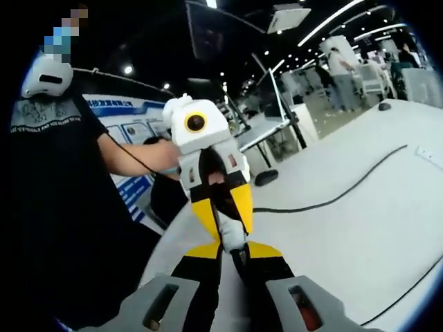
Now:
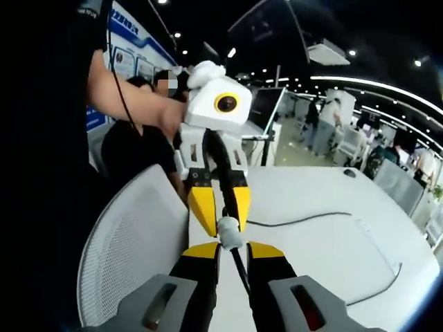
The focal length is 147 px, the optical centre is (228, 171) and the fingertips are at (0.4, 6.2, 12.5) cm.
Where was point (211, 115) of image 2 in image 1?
[192, 138]
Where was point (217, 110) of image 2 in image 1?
[192, 132]
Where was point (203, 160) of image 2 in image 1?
[200, 178]
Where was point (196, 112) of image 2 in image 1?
[180, 143]
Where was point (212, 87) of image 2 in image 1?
[176, 118]
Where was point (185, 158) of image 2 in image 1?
[184, 183]
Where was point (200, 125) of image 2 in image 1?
[192, 150]
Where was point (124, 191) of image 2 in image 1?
[167, 231]
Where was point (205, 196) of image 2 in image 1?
[203, 207]
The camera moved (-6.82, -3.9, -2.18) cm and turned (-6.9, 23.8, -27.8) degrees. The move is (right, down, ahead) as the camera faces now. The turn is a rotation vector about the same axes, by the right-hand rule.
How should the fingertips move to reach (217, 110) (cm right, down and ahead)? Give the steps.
Match in image 1: (192, 132)
Lens distortion: small
Corrected for the turn = (192, 132) rotated by (6.9, -23.8, 27.8) degrees = (150, 71)
Parallax in x = 150 − 217 = -67 px
Pixels from centre = 150 − 228 = -78 px
Depth = (focal length × move right − pixels from centre × move ahead) ÷ parallax = (147 × (-6.82) − (-78) × (-2.18)) ÷ (-67) = (-1002.54 − 170.04) ÷ (-67) = -1172.58 ÷ (-67) = 17.5 cm
Right of the camera ≈ -1.3 cm
Down from the camera ≈ -7.9 cm
Offset = (right, down, depth) − fingertips = (-1.3, -7.9, 17.5) − (0.4, 6.2, 12.5) = (-1.7, -14.1, 5.0) cm
Between the fingers? no
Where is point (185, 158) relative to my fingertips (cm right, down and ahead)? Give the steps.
Match in image 1: (184, 183)
Lens distortion: small
Corrected for the turn = (184, 183) rotated by (6.9, -23.8, 27.8) degrees = (109, 121)
Parallax in x = 109 − 185 = -76 px
Pixels from centre = 109 − 228 = -119 px
Depth = (focal length × move right − pixels from centre × move ahead) ÷ parallax = (147 × (-6.82) − (-119) × (-2.18)) ÷ (-76) = (-1002.54 − 259.42) ÷ (-76) = -1261.96 ÷ (-76) = 16.6 cm
Right of the camera ≈ -5.0 cm
Down from the camera ≈ -1.6 cm
Offset = (right, down, depth) − fingertips = (-5.0, -1.6, 16.6) − (0.4, 6.2, 12.5) = (-5.4, -7.8, 4.1) cm
Between the fingers? no
